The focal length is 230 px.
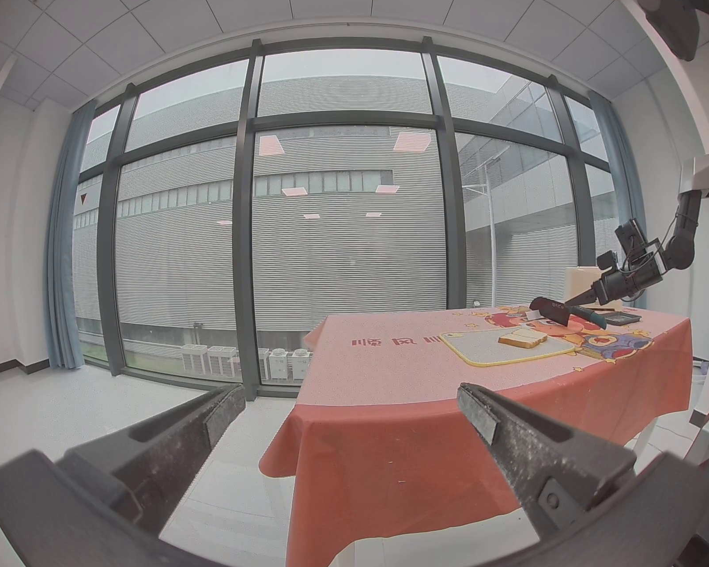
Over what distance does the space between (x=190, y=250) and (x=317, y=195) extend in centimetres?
106.0

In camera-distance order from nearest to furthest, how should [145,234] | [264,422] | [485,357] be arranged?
1. [485,357]
2. [264,422]
3. [145,234]

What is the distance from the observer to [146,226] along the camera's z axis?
4.812 feet

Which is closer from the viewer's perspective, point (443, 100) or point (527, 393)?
point (527, 393)

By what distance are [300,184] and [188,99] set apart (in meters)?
1.381

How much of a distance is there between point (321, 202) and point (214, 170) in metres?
0.883

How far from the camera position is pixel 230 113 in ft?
4.508

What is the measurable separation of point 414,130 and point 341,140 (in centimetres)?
57.0

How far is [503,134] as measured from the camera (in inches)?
58.95

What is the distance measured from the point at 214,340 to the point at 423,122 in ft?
7.508

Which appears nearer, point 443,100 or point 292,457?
point 292,457

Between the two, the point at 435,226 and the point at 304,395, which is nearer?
the point at 304,395

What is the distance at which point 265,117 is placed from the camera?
141.2 cm

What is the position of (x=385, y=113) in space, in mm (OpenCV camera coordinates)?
(243, -1258, 1457)

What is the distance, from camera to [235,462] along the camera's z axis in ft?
3.003

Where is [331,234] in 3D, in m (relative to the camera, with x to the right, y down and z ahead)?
(-0.159, -0.340, 1.579)

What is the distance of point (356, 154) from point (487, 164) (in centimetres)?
104.4

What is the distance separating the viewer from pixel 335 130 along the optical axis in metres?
1.505

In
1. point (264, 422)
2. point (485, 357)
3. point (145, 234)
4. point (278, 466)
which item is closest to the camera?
point (278, 466)

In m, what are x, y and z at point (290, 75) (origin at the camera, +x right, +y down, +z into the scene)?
(-0.505, -1.701, 1.425)

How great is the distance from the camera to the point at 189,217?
1.481 metres

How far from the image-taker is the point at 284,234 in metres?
1.563

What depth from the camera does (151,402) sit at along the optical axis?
116.6cm
